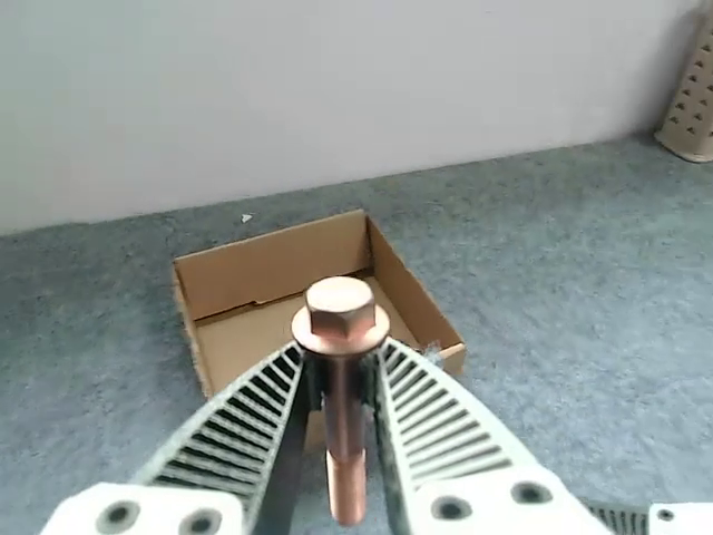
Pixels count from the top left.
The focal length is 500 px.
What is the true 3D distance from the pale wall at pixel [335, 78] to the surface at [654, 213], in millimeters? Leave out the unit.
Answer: 337
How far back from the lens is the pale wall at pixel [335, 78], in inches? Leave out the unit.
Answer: 18.1
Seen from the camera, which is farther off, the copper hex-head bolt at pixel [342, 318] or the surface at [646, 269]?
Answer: surface at [646, 269]
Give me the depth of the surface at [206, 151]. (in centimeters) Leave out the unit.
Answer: 46.6
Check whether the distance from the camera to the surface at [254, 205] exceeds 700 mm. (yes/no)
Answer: no
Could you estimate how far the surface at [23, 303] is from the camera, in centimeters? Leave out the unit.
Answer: 39.6
